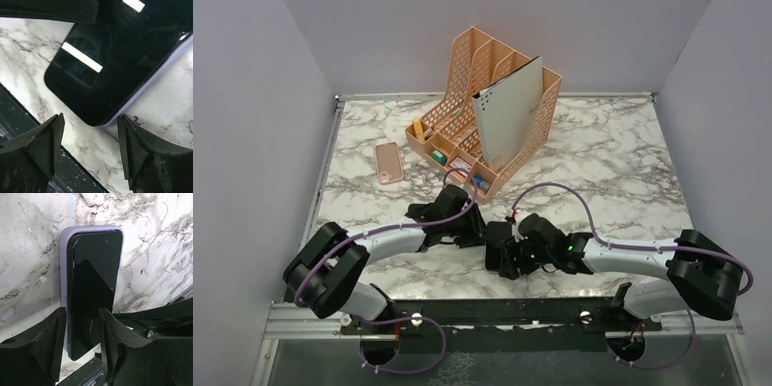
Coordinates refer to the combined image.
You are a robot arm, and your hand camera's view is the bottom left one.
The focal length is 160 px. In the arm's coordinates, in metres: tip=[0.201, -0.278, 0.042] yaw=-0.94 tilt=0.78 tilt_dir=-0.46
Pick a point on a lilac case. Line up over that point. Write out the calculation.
Lilac case: pixel (63, 266)
Where the gripper would land: (74, 305)
Error right in the picture ≈ -0.004 m
Error up in the picture ≈ 0.040 m
Picture right, in the arm's axes = (cos(yaw), sin(yaw)) = (cos(-0.94), sin(-0.94)) = (0.590, -0.808)
Picture up, in the arm's axes = (-sin(yaw), cos(yaw)) = (0.808, 0.590)
Move = error right × picture right + error up × picture up = -0.004 × (0.590, -0.808) + 0.040 × (0.808, 0.590) = (0.030, 0.027) m
Target = tip + move = (0.201, -0.278) + (0.030, 0.027) = (0.231, -0.251) m
Distance to move = √(0.030² + 0.027²) = 0.040 m
Lined up before the move (within 0.02 m)? 0.040 ≥ 0.02, so no
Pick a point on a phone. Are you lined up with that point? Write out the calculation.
Phone: pixel (94, 273)
Where the gripper would land: (74, 305)
Error right in the picture ≈ 0.027 m
Error up in the picture ≈ 0.026 m
Picture right, in the arm's axes = (cos(yaw), sin(yaw)) = (cos(-0.94), sin(-0.94)) = (0.590, -0.808)
Picture up, in the arm's axes = (-sin(yaw), cos(yaw)) = (0.808, 0.590)
Move = error right × picture right + error up × picture up = 0.027 × (0.590, -0.808) + 0.026 × (0.808, 0.590) = (0.037, -0.006) m
Target = tip + move = (0.201, -0.278) + (0.037, -0.006) = (0.238, -0.284) m
Distance to move = √(0.037² + (-0.006)²) = 0.037 m
Lined up (within 0.02 m)? 0.037 ≥ 0.02, so no
